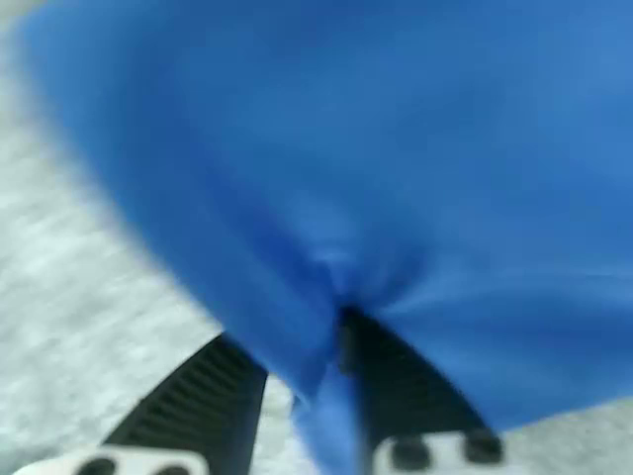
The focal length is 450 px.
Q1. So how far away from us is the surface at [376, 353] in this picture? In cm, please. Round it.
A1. It's 10 cm away.

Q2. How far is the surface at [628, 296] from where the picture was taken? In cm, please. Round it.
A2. Its depth is about 12 cm.

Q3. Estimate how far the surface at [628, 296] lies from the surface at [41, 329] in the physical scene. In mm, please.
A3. I'd say 145 mm.

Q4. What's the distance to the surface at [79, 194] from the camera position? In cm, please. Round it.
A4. It's about 9 cm away.

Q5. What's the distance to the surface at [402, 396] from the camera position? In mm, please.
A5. Somewhere near 90 mm.

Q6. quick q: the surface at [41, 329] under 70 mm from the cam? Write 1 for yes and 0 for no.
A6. 0

